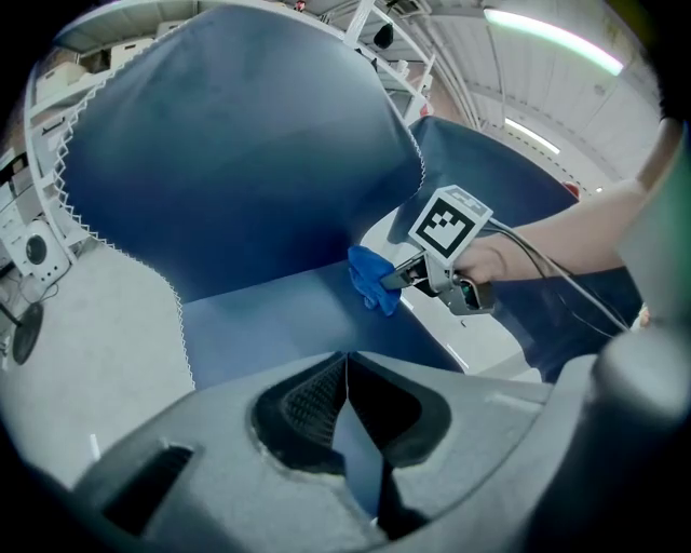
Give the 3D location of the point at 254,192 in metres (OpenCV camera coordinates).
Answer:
(-0.104, -0.091, 0.159)

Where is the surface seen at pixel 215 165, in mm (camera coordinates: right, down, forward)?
(-125, -103, 114)

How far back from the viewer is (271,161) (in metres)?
0.150

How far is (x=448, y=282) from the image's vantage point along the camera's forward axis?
179 millimetres

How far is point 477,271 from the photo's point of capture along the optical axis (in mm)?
176

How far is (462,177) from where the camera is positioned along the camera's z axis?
9.89 inches

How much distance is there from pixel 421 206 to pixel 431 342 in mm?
289

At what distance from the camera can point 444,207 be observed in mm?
154

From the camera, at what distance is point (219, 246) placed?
171mm

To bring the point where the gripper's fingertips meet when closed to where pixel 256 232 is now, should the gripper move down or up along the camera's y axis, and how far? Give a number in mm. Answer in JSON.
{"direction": "up", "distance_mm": 106}

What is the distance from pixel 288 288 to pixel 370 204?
21.1cm

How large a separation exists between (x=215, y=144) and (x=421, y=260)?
10.50 inches

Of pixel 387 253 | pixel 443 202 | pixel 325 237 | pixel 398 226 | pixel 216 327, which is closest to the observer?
pixel 443 202

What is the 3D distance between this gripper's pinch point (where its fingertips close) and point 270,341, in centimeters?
15.0

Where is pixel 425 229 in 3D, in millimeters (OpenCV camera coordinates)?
(94, -51, 178)

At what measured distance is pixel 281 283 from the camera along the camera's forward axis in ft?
0.884

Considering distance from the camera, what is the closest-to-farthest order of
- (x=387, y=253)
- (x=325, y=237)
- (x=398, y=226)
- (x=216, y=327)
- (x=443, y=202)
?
(x=443, y=202)
(x=216, y=327)
(x=325, y=237)
(x=398, y=226)
(x=387, y=253)

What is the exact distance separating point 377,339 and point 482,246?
20.3cm

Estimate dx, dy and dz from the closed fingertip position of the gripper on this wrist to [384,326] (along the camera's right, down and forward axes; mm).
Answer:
(60, 42, 166)

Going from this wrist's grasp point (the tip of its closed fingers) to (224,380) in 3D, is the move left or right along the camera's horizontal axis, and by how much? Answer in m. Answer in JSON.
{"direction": "left", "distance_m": 0.156}

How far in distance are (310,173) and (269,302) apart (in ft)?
0.646

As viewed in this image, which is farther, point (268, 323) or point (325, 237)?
point (325, 237)

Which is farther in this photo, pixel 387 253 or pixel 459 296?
pixel 387 253

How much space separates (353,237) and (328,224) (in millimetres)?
79

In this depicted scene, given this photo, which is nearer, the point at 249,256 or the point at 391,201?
the point at 249,256

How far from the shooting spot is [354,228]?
12.30 inches

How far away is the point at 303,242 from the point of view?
259 mm
